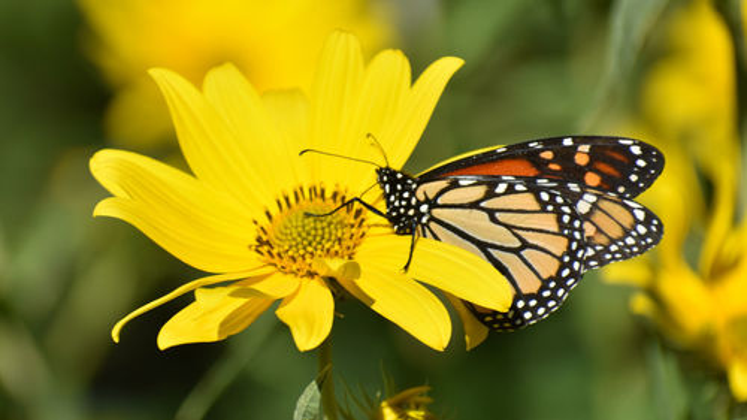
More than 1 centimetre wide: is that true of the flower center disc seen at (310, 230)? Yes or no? Yes.
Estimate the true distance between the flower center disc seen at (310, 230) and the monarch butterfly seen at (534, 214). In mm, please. My estimate is 47 millimetres.
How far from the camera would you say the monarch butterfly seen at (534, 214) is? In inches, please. I'd say 12.6 inches.
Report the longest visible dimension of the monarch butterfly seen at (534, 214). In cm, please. Somewhere around 6.1 centimetres.
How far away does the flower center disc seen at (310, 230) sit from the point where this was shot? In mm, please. Depth: 323 millimetres.
